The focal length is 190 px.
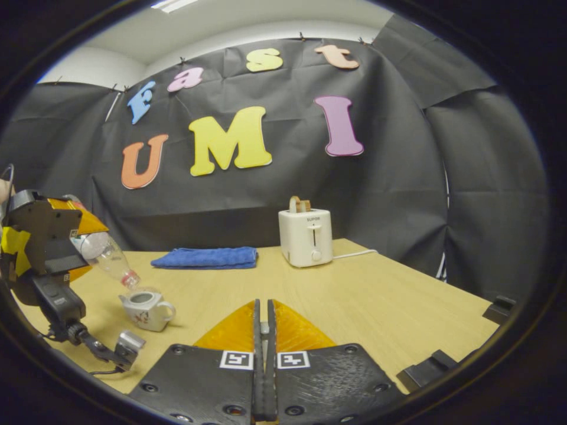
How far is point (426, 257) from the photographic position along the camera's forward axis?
24.15 inches

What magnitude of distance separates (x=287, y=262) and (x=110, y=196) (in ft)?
3.367

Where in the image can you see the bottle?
(107, 257)

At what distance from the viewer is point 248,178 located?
0.731 m

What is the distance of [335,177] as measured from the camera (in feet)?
2.290

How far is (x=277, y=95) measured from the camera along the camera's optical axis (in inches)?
28.11

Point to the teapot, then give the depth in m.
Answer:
(146, 310), 0.171 m

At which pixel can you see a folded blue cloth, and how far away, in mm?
[205, 258], 542 mm

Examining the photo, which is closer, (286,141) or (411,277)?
(411,277)

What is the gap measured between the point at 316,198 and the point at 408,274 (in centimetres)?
46.3

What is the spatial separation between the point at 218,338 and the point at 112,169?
1222 millimetres

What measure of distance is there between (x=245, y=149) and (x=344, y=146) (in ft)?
1.278

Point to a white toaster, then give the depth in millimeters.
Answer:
(305, 237), 487 millimeters

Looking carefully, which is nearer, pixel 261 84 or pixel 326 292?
pixel 326 292

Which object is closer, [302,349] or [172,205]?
[302,349]

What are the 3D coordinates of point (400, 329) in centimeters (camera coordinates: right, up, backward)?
(17.3, -18.5, -18.1)

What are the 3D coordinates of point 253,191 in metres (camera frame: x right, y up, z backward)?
(-0.115, 0.093, -0.728)

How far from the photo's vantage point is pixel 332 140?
658mm

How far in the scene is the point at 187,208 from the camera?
2.412ft

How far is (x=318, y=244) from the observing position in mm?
490

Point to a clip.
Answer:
(122, 345)

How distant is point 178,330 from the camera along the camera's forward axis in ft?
0.675
